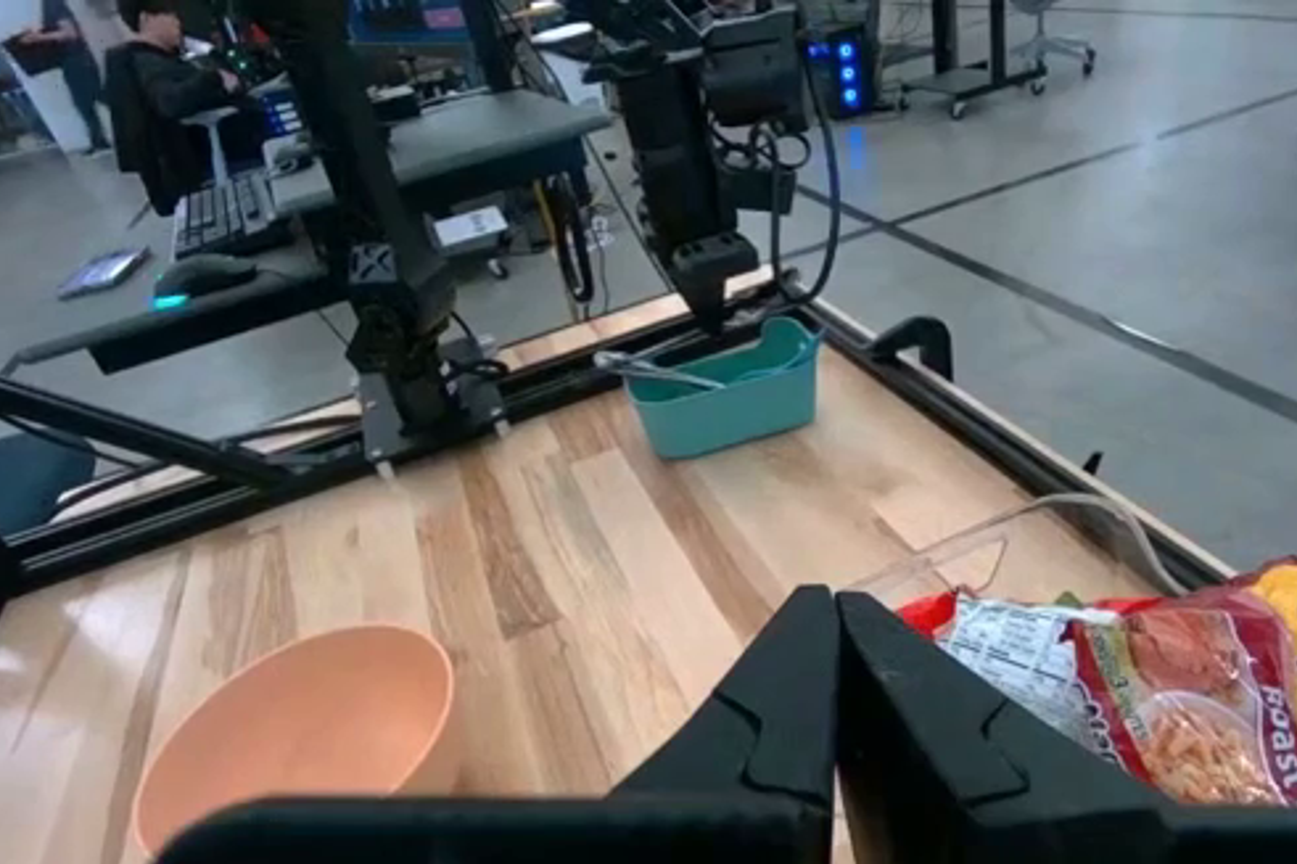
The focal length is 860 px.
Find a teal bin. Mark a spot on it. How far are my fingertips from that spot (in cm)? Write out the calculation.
Where the fingertips would meet: pixel (841, 625), depth ≈ 10.9 cm
Teal bin: pixel (698, 421), depth ≈ 67.5 cm
Forward = object depth - fingertip depth = 67.5 - 10.9 = 56.6 cm
Right of the fingertips ≈ -5.7 cm
Down from the fingertips ≈ -6.4 cm
Distance = √(forward² + right² + down²) = √(56.6² + (-5.7)² + (-6.4)²) = 57.2 cm
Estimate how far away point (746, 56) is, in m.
0.56
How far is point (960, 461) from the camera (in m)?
0.63
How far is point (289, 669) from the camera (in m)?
0.47
